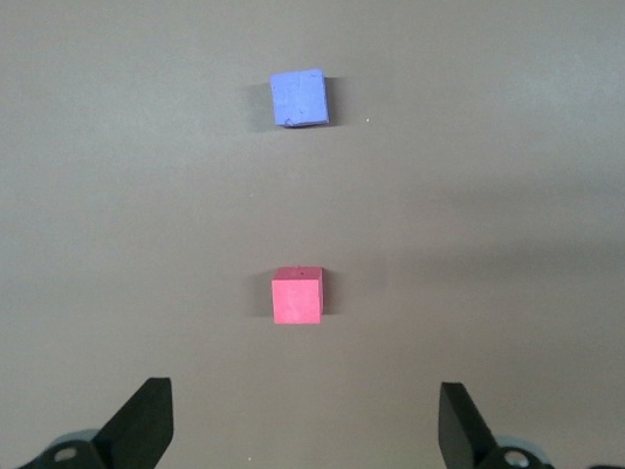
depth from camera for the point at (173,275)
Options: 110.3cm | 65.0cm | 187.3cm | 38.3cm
65.0cm
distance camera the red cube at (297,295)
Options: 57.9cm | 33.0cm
57.9cm
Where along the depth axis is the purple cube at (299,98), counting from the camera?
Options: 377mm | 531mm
531mm
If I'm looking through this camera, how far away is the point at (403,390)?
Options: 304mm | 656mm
656mm
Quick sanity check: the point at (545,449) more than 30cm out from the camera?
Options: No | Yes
Yes
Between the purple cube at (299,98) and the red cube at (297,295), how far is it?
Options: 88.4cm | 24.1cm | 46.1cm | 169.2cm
24.1cm
